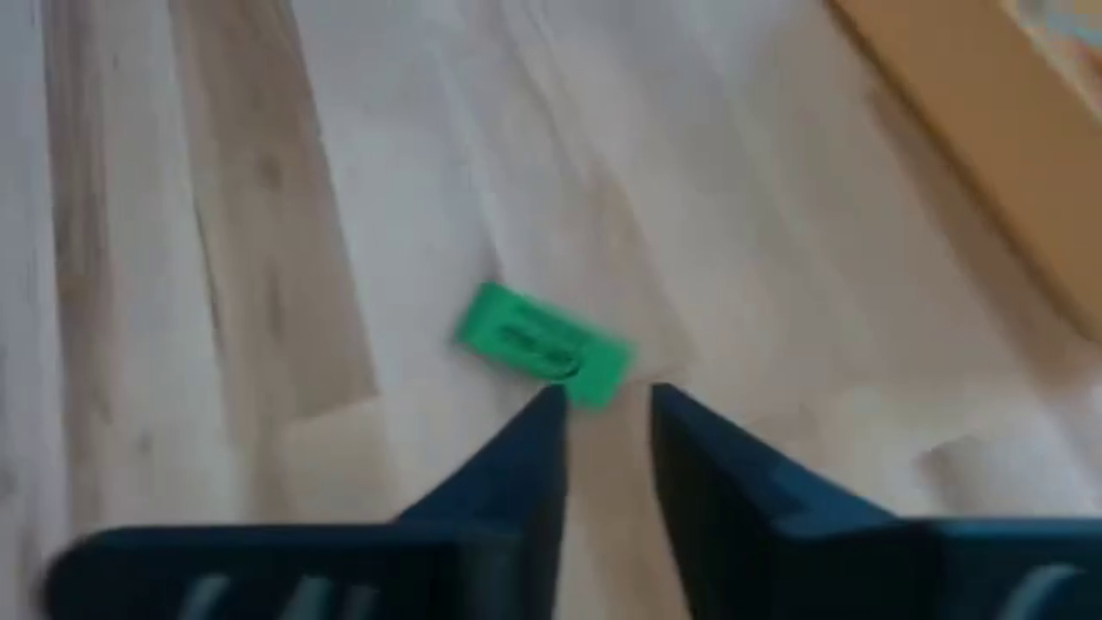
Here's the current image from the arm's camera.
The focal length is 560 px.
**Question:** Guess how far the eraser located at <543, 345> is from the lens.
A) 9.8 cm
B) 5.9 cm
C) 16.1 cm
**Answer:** C) 16.1 cm

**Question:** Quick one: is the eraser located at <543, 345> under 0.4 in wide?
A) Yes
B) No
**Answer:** B) No

